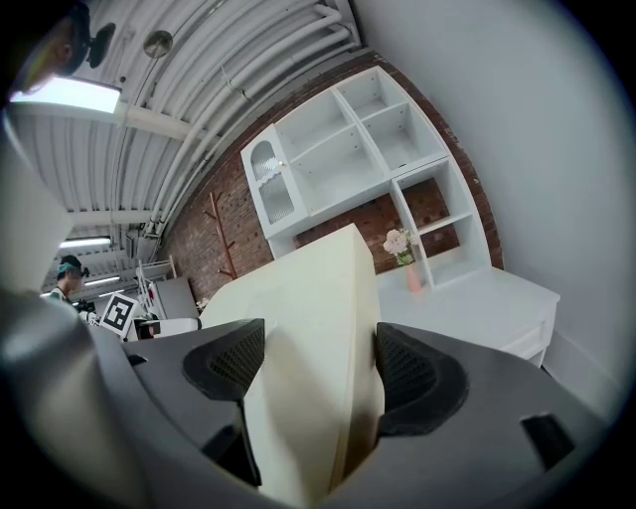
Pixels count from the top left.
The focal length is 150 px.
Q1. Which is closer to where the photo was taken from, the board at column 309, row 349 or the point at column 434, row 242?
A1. The board at column 309, row 349.

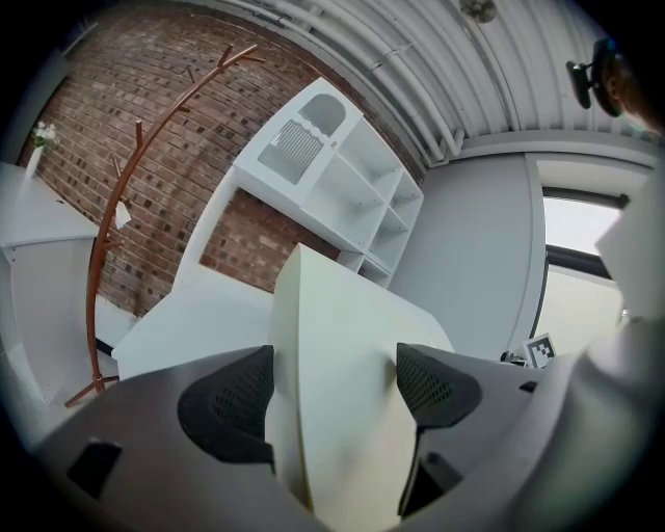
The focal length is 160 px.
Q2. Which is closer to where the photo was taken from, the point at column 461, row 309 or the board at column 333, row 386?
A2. The board at column 333, row 386.

